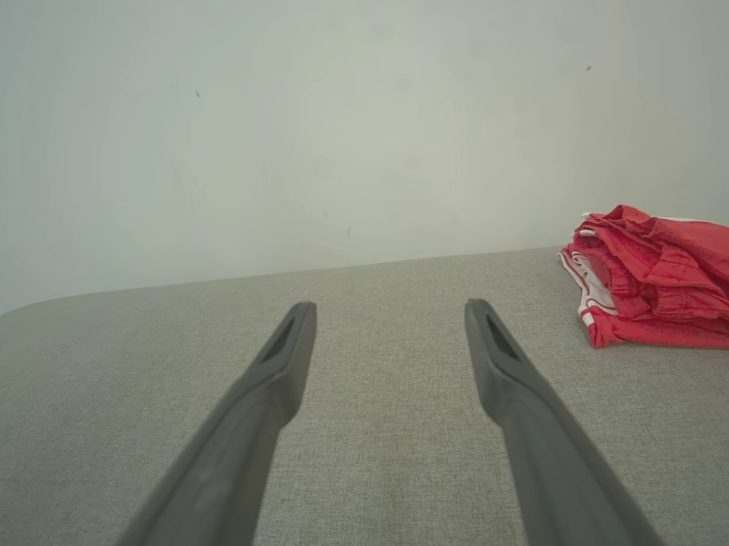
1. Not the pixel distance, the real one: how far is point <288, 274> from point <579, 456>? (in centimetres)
47
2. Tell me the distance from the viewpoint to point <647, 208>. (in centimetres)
56
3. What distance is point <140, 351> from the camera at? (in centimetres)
38
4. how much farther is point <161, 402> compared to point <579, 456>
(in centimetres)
24
